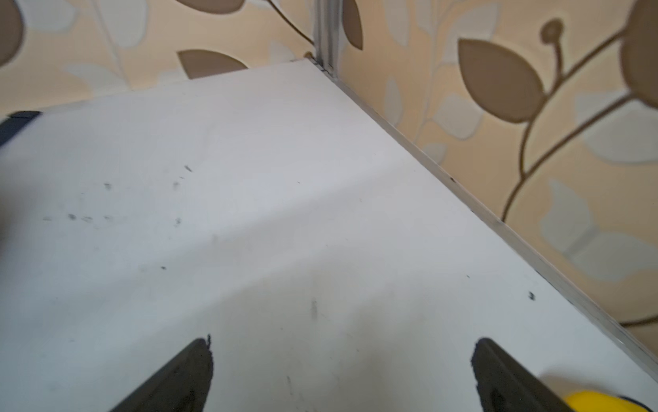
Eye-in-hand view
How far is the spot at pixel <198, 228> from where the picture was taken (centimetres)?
I'd estimate 23.2 centimetres.
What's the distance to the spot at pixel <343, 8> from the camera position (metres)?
The camera is 0.425 metres from the spot at pixel <343, 8>.
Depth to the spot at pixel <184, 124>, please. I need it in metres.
Maybe 0.334 metres.
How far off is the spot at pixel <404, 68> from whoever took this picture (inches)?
About 13.2 inches from the camera.
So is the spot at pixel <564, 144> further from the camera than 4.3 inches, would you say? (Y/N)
Y.
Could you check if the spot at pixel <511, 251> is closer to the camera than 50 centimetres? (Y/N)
Y.
